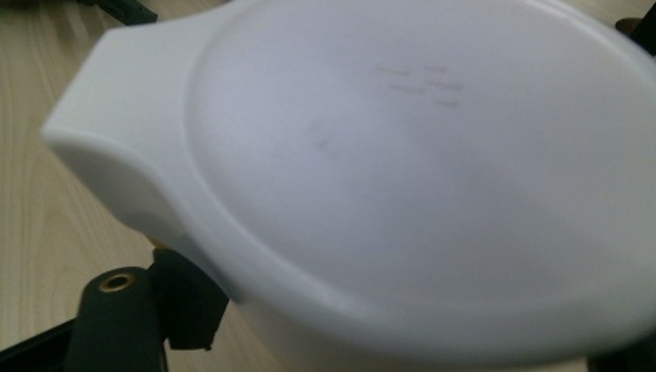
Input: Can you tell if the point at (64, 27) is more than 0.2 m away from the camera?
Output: yes
